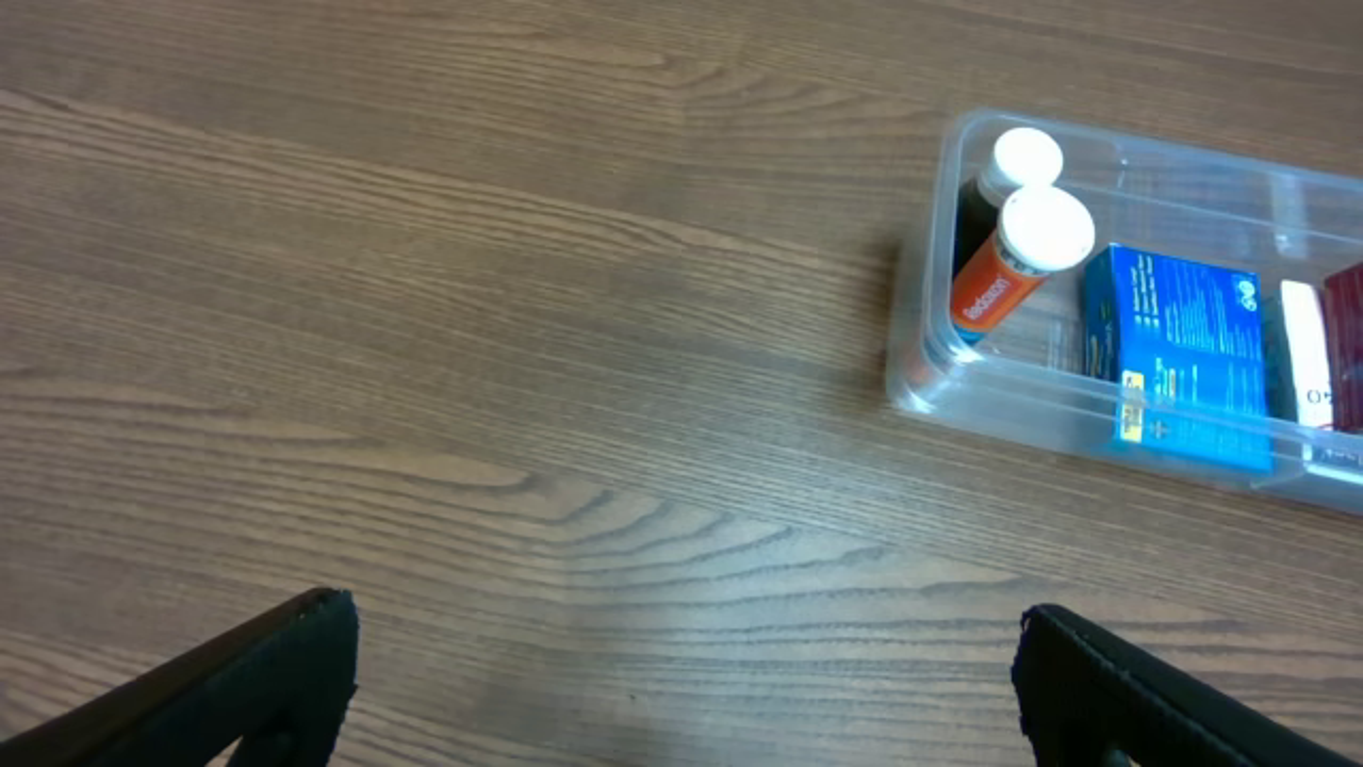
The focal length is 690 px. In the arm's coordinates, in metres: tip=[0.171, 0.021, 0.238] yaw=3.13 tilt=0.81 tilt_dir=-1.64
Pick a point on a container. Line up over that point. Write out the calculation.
Container: at (1195, 203)
Spot straight below the gripper: (648, 634)
Gap right in the image ≈ 0.266 m
Gap up in the image ≈ 0.201 m
Image right, in the arm's axes = (cos(yaw), sin(yaw)) = (cos(3.13), sin(3.13)) = (-1.000, 0.012)
Image up, in the arm's axes = (-sin(yaw), cos(yaw)) = (-0.012, -1.000)
Move = gap right × image right + gap up × image up = 0.266 × (-1.000, 0.012) + 0.201 × (-0.012, -1.000) = (-0.268, -0.198) m
Goal = tip + move = (0.171, 0.021) + (-0.268, -0.198) = (-0.097, -0.177) m
Length of the move = √((-0.268)² + (-0.198)²) = 0.333 m
Already lined up (within 0.02 m)? 0.333 ≥ 0.02, so no
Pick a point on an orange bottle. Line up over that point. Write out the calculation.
Orange bottle: at (1038, 243)
Spot straight below the gripper: (648, 634)
Gap right in the image ≈ 0.135 m
Gap up in the image ≈ 0.133 m
Image right, in the arm's axes = (cos(yaw), sin(yaw)) = (cos(3.13), sin(3.13)) = (-1.000, 0.012)
Image up, in the arm's axes = (-sin(yaw), cos(yaw)) = (-0.012, -1.000)
Move = gap right × image right + gap up × image up = 0.135 × (-1.000, 0.012) + 0.133 × (-0.012, -1.000) = (-0.137, -0.131) m
Goal = tip + move = (0.171, 0.021) + (-0.137, -0.131) = (0.034, -0.110) m
Length of the move = √((-0.137)² + (-0.131)²) = 0.190 m
Already lined up (within 0.02 m)? 0.190 ≥ 0.02, so no
